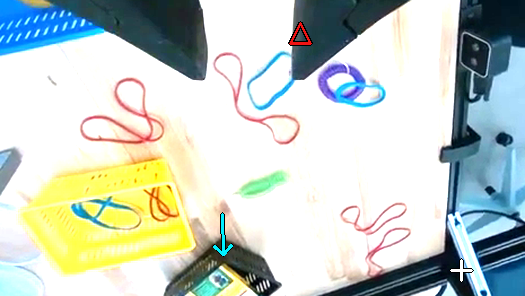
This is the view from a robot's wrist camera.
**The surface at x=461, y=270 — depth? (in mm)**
628 mm

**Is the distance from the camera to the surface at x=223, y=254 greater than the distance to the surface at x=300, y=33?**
Yes

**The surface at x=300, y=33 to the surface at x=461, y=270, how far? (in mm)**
685 mm

